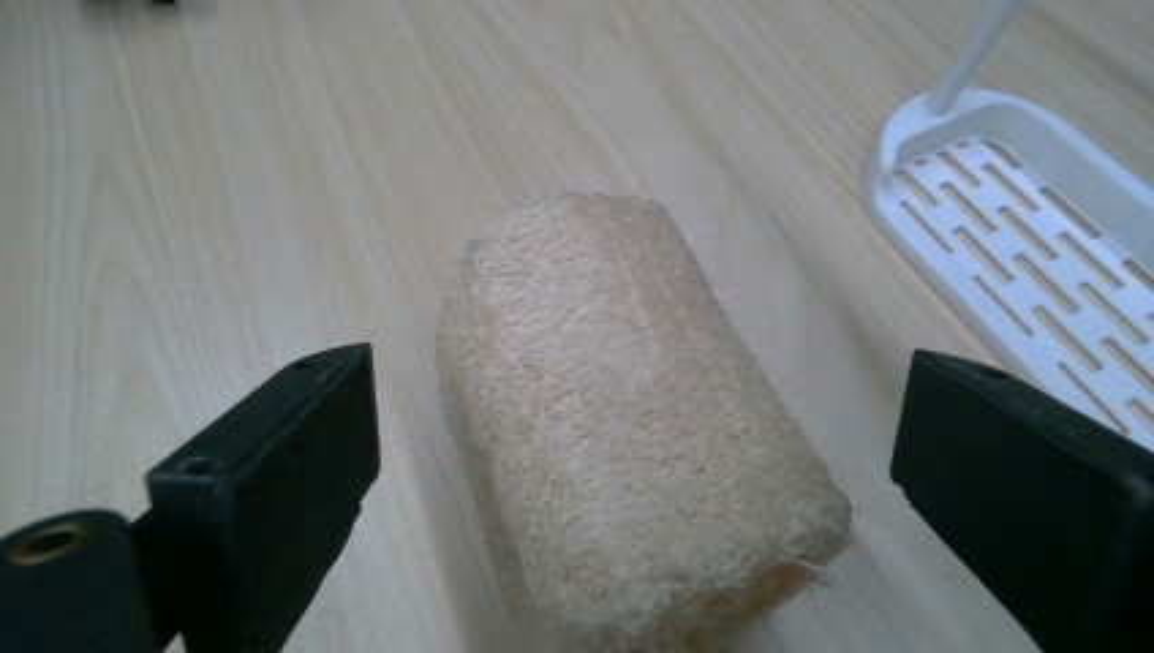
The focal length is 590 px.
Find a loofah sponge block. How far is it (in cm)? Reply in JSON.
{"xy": [668, 510], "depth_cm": 8.7}
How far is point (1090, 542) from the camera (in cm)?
6.0
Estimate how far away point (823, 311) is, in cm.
17.1
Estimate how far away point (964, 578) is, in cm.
13.7
